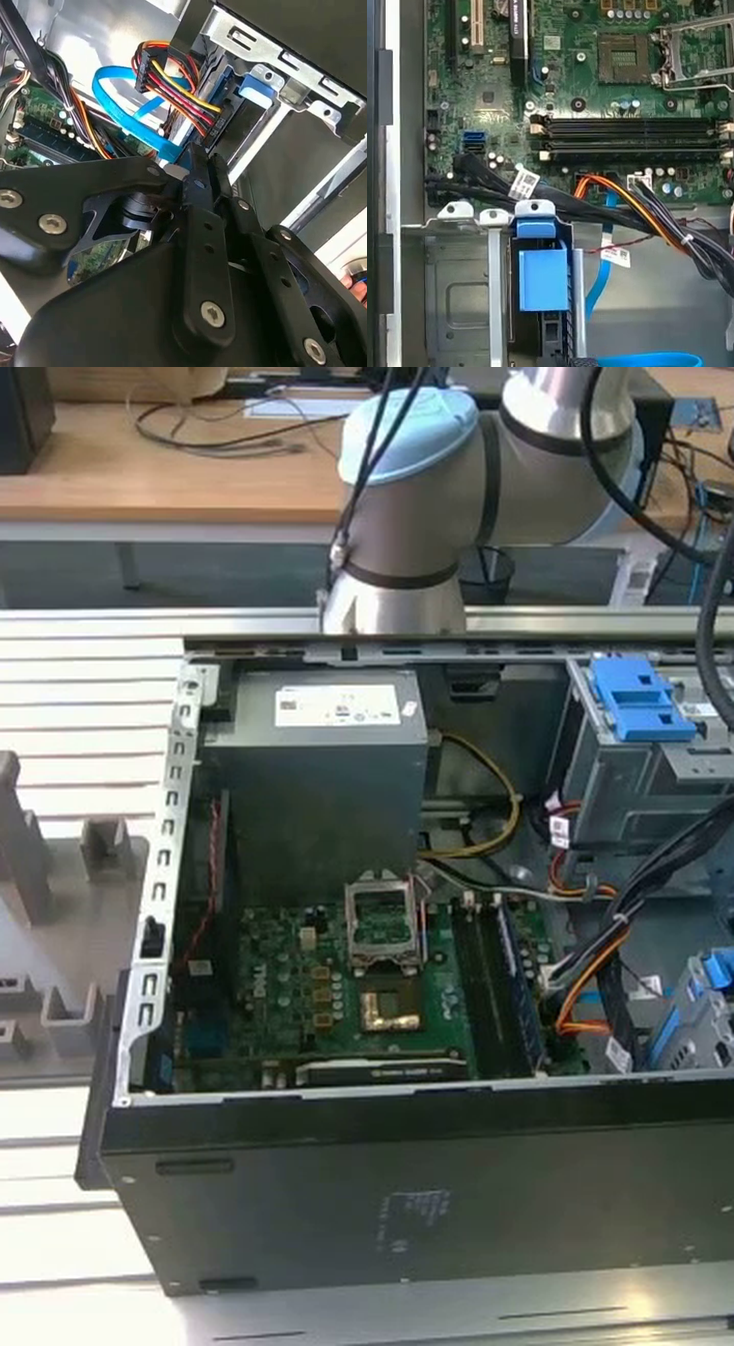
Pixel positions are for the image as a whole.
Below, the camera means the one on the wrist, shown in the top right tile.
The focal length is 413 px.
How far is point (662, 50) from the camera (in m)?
0.330
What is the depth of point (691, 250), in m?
0.266
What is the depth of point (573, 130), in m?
0.316
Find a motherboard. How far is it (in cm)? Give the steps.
Pixel: (603, 77)
Endpoints: (426, 84), (726, 84)
Size in the image = 726 - 426 = 300 px
True size ≈ 23.6 cm
Depth = focal length × true size / size in the image = 413 × 23.6 / 300 = 32.5 cm
